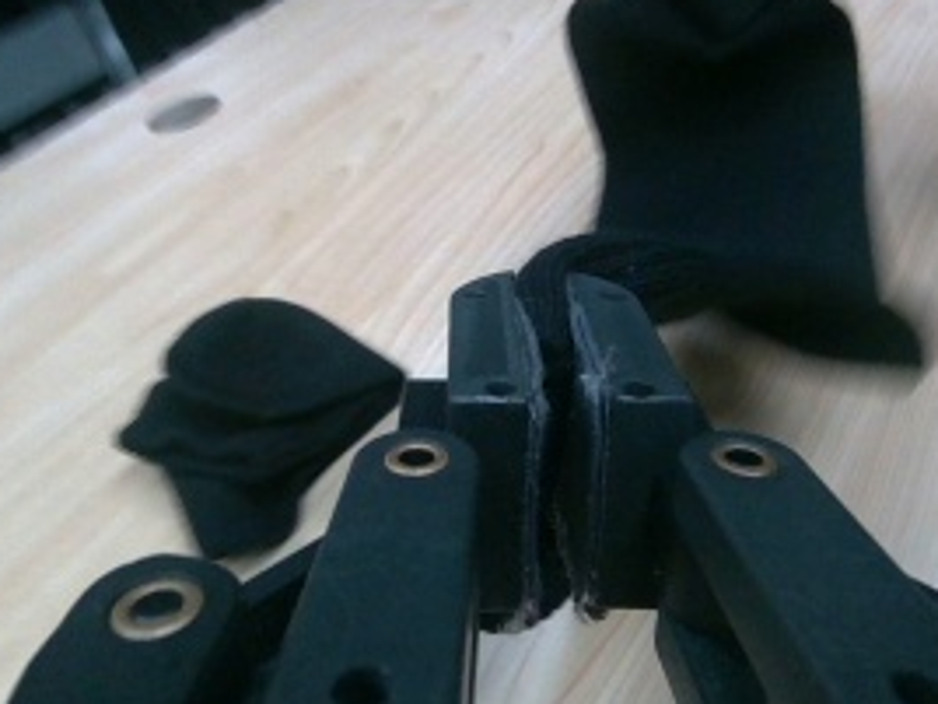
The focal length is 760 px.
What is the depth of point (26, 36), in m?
1.58
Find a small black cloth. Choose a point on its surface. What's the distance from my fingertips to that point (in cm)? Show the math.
Where the fingertips would meet: pixel (530, 366), depth ≈ 11.4 cm
Small black cloth: pixel (278, 390), depth ≈ 24.2 cm
Forward = object depth - fingertip depth = 24.2 - 11.4 = 12.8 cm
Right of the fingertips ≈ -6.9 cm
Down from the fingertips ≈ 1.6 cm
Straight-line distance = sqrt(forward^2 + right^2 + down^2) = sqrt(12.8^2 + (-6.9)^2 + 1.6^2) = 14.6 cm
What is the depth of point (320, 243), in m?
0.35
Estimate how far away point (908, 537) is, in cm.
19.6
